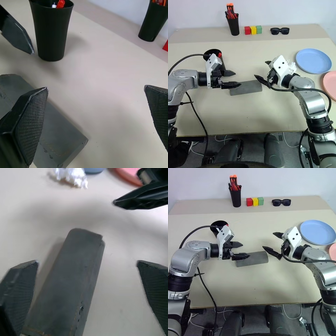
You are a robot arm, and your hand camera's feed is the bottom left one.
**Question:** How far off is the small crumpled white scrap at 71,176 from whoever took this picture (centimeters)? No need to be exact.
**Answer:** around 31 centimeters

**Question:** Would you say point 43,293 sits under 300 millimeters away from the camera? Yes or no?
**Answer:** yes

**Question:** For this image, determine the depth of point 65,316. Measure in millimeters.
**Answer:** around 128 millimeters

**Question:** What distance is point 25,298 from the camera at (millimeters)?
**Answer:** around 74 millimeters

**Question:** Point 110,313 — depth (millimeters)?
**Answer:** around 178 millimeters

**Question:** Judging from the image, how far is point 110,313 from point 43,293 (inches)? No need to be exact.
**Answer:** around 4 inches

